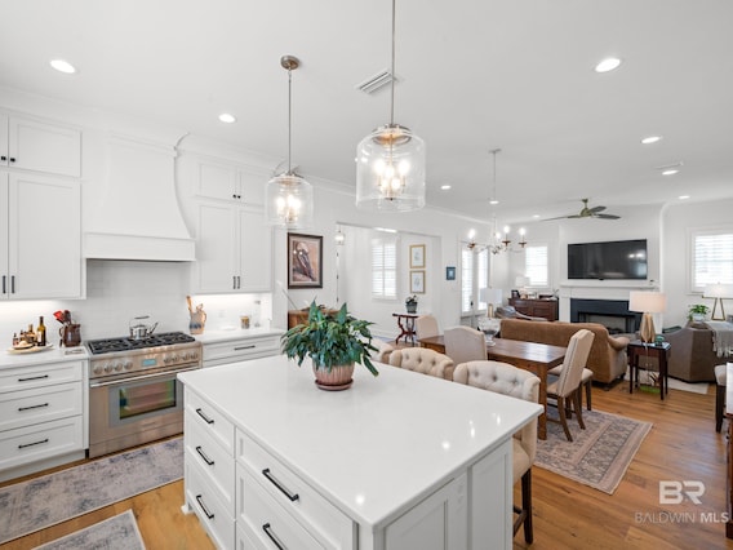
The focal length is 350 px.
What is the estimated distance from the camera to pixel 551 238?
9402mm

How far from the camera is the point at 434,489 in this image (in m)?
1.04

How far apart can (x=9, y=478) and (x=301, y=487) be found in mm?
3018

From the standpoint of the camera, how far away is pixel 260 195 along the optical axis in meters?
4.16

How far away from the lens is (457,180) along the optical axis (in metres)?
5.38

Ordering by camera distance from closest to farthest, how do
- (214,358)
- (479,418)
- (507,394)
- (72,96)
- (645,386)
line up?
(479,418) < (507,394) < (72,96) < (214,358) < (645,386)

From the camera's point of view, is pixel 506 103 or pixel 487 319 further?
pixel 487 319

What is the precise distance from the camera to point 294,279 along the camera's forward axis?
4.88 m

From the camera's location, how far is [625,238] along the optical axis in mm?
7930

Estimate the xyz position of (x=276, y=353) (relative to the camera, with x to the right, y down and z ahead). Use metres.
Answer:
(-1.06, 0.92, 4.10)

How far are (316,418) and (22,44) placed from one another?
2.88 meters

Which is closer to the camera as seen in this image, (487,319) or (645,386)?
(487,319)

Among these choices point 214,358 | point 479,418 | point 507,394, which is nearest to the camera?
point 479,418

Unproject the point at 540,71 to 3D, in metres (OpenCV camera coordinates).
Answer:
(1.21, -1.43, 2.54)

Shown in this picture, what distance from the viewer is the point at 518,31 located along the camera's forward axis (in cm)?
210

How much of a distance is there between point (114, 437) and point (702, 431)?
18.0ft

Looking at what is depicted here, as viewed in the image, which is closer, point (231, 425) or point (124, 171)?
point (231, 425)

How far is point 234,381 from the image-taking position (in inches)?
78.1

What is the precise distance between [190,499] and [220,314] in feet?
7.19

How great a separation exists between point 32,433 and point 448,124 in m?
4.33

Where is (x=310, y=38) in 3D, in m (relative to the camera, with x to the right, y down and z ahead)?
(-0.34, -1.42, 2.11)

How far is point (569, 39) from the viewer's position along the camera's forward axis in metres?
2.17

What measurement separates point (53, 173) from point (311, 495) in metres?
3.39
